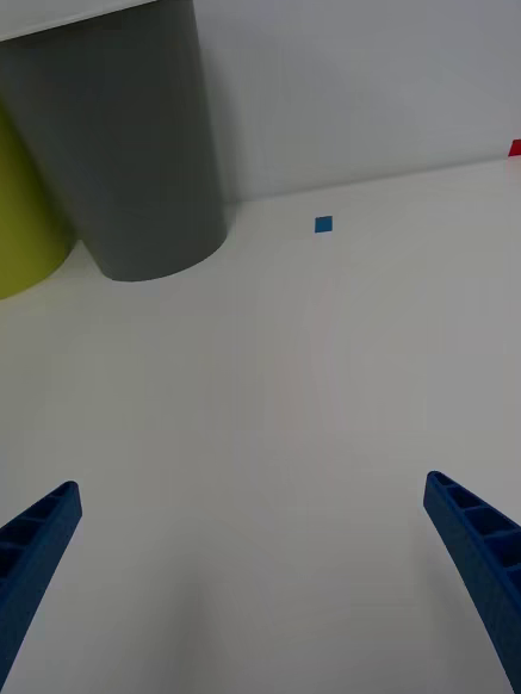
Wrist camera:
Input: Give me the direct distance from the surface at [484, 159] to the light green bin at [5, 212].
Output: 0.557 m.
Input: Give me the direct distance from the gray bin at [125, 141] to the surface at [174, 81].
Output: 0.067 m.
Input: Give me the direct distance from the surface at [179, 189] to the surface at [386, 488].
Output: 0.352 m.
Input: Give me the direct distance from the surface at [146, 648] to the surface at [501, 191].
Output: 0.505 m.
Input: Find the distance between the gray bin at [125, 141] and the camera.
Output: 0.427 m.
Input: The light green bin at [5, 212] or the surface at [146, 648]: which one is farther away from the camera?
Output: The light green bin at [5, 212].
